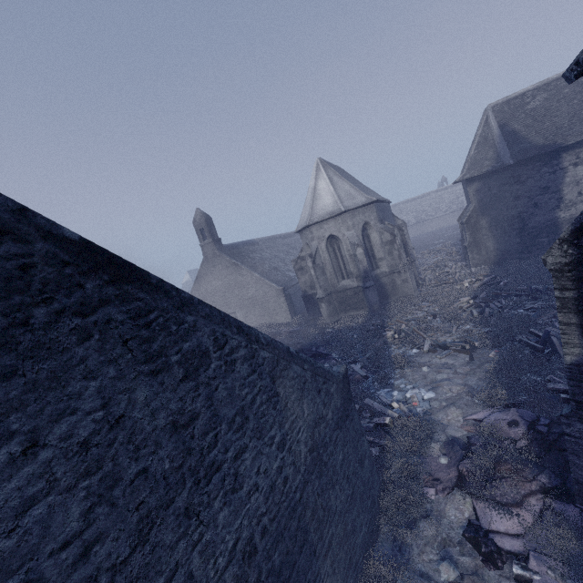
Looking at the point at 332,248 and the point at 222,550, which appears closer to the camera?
the point at 222,550

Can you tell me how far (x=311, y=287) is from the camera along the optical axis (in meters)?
24.4

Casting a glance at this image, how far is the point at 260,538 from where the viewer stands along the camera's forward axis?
3.57 metres

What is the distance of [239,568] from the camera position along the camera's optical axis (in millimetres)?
3238

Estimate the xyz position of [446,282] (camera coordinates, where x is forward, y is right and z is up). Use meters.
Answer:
(21.19, 11.29, 0.63)

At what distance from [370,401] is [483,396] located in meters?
3.36

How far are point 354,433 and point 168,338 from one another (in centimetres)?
500

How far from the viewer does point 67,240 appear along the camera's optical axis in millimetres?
2537

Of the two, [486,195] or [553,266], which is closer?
[553,266]

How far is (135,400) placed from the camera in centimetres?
268

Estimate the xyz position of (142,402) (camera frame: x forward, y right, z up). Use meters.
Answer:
(2.73, -1.40, -1.04)

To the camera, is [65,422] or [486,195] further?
[486,195]

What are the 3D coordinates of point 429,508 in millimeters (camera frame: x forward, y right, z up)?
(6289, 2977, -4687)

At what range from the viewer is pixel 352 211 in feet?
66.4

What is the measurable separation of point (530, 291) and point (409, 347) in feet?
23.7

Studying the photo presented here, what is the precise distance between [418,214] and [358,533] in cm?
7480

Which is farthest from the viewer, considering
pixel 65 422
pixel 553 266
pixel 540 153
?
pixel 540 153

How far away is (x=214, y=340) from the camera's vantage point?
11.9 feet

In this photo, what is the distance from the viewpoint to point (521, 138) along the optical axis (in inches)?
776

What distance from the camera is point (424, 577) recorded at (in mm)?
5172

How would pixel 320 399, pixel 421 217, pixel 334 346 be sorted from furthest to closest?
1. pixel 421 217
2. pixel 334 346
3. pixel 320 399

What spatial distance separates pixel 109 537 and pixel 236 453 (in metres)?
1.45

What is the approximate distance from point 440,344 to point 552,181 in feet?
51.0
